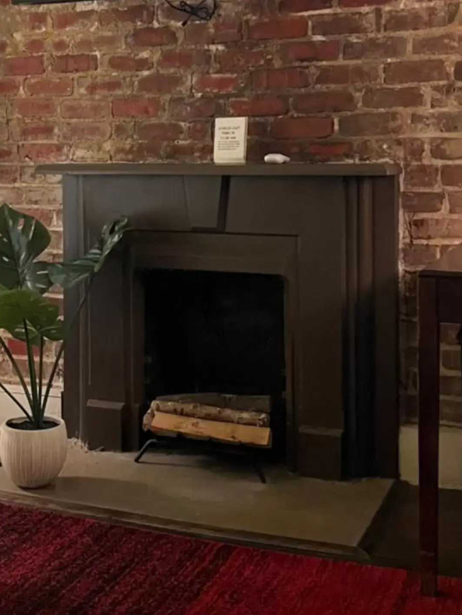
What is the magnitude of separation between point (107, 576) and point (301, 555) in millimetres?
489

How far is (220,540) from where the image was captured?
2689 mm

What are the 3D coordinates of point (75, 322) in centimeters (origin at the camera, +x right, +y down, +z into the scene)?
(-52, 5, 340)

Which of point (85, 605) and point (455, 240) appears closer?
point (85, 605)

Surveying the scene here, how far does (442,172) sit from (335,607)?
135 cm

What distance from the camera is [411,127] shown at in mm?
3080

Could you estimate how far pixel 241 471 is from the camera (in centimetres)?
322

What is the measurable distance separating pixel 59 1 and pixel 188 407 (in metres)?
1.40

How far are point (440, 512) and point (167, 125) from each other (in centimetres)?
147

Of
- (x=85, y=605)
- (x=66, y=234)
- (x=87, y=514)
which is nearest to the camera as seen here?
(x=85, y=605)

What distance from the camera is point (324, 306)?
3.08m

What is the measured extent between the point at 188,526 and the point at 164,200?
1.03 m

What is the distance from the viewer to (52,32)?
3.44 metres

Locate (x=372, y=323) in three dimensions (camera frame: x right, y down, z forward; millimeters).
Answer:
(423, 44, 3107)

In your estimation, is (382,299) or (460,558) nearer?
(460,558)

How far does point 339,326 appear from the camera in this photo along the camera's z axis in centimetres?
307

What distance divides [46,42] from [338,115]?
1.08 metres

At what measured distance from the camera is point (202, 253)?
3217 mm

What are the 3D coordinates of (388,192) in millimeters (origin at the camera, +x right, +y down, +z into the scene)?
(468, -346, 3023)

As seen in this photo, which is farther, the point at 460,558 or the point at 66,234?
the point at 66,234

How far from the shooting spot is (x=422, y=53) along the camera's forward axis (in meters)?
3.04

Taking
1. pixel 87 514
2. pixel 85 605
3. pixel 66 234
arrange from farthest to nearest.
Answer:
1. pixel 66 234
2. pixel 87 514
3. pixel 85 605

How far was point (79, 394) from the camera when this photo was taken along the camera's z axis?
136 inches
